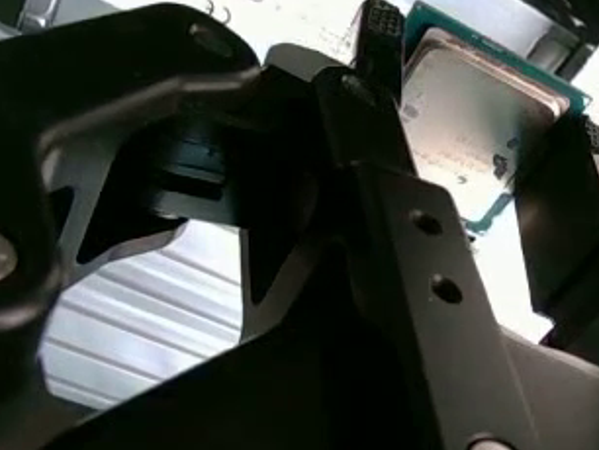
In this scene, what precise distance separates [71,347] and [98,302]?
0.050 metres

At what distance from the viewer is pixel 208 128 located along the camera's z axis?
0.108 meters

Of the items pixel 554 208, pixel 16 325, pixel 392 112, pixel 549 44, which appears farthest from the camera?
pixel 549 44

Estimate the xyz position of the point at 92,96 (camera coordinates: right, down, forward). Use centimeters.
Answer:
(-2.3, -1.4, 9.5)

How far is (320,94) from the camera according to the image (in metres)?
0.112

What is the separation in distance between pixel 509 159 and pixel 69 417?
0.107m

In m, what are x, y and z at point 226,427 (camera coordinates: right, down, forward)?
(-0.006, 0.018, 0.070)

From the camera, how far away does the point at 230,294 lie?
20.63 inches

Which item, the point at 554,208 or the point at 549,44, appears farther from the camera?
the point at 549,44

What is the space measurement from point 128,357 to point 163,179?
1.572 feet

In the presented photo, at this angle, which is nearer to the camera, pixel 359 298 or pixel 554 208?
pixel 359 298

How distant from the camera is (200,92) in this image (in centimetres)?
10.6

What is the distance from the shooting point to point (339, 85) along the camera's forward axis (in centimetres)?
11.6

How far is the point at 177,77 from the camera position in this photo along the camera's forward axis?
104 millimetres

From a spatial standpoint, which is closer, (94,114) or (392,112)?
(94,114)

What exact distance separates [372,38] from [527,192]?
0.146 feet

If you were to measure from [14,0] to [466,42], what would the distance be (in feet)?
0.528

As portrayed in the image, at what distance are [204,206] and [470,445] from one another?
0.059m

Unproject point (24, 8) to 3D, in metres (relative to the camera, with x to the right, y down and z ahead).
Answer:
(-0.076, -0.060, 0.236)

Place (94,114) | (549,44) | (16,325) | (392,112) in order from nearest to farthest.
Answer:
(16,325), (94,114), (392,112), (549,44)

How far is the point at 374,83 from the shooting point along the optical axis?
0.121 meters

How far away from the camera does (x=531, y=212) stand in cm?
15.1

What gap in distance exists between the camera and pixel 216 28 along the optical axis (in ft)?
0.384
